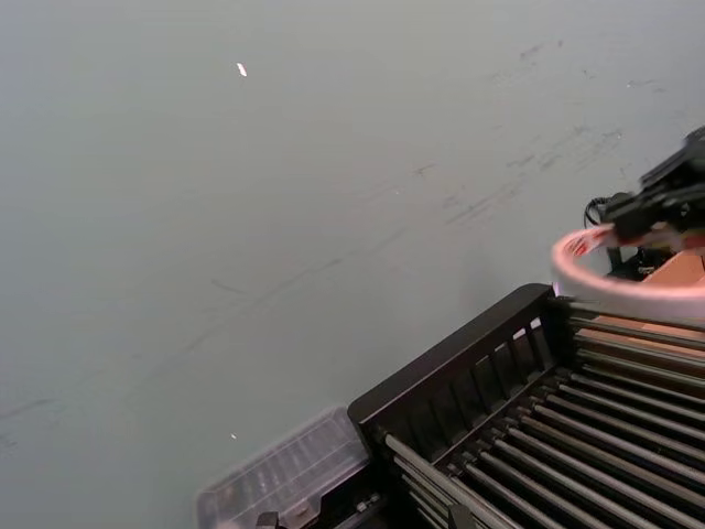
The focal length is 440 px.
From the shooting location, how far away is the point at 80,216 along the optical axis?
1.062 feet

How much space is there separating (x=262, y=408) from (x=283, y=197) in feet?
0.625

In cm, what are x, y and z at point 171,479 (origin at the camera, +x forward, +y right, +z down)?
(36.8, -15.7, 18.3)

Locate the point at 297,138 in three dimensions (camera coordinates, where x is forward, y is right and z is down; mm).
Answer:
(386, -52, -112)

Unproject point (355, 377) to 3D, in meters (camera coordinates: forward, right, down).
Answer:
(0.435, -0.001, 0.112)

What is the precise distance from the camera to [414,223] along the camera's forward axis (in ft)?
1.462

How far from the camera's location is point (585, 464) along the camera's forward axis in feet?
0.987

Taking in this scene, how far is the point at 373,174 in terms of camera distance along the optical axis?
1.380 feet

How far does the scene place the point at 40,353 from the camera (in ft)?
1.054

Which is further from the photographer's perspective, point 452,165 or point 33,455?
point 452,165

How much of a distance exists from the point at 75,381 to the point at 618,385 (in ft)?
1.428

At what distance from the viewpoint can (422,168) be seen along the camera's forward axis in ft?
1.451

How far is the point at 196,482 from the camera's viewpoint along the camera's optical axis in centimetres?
37.6

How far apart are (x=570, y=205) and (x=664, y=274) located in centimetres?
13.9

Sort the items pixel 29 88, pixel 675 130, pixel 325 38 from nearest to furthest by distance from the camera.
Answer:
1. pixel 29 88
2. pixel 325 38
3. pixel 675 130

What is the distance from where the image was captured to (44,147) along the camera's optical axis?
12.22 inches

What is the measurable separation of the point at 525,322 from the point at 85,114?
1.310ft

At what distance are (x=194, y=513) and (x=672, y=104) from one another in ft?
2.551

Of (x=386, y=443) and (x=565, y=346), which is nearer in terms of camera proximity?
(x=386, y=443)

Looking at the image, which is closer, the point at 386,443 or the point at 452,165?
the point at 386,443

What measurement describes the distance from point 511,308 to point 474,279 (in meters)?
0.088

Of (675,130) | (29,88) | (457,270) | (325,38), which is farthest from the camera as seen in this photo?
(675,130)

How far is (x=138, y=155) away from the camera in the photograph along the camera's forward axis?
336mm
